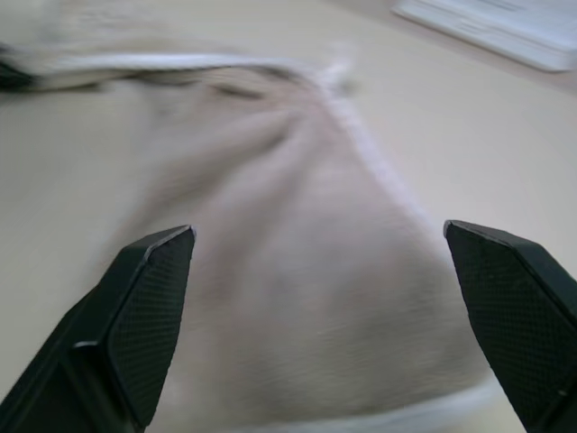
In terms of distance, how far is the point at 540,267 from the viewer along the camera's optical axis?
6.7cm

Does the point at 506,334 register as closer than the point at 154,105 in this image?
Yes

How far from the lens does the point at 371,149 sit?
220 millimetres

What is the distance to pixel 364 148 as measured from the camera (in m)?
0.22

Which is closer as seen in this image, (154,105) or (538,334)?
(538,334)

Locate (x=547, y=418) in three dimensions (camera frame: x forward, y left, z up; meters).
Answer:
(0.062, -0.046, -0.036)

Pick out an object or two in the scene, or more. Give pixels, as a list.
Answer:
- towel [297, 298]

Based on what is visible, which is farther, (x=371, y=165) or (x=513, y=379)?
(x=371, y=165)

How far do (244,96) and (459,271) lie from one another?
0.656 ft

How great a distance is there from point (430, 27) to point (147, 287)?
1.347 feet

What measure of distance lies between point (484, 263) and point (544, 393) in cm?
2.9

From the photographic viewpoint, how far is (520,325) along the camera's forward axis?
0.227ft

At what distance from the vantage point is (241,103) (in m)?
0.24

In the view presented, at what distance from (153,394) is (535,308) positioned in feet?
0.25

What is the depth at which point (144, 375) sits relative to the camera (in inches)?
2.66

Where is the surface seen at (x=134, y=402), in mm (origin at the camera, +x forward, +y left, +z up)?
(64, 27, -34)

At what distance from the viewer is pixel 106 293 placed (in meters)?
0.06

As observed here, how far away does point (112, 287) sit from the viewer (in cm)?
6.5
